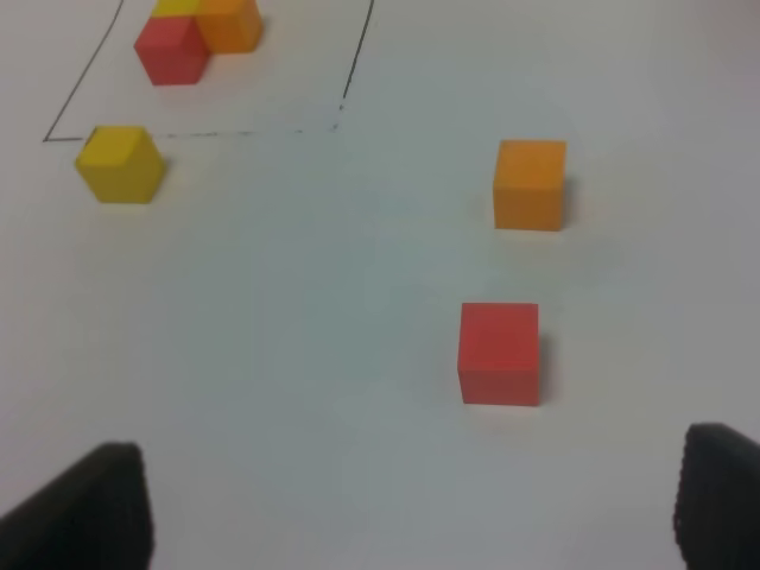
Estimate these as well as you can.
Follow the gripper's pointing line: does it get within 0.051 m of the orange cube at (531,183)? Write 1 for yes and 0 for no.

0

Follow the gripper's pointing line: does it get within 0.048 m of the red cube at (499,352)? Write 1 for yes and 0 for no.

0

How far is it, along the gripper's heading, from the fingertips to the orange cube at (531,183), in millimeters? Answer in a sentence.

The orange cube at (531,183) lies ahead of the gripper tips, along the gripper axis, by 317 mm.

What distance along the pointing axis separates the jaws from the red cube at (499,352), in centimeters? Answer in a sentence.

Only counting the approach direction, the red cube at (499,352) is forward of the fingertip plane by 22.3 cm.

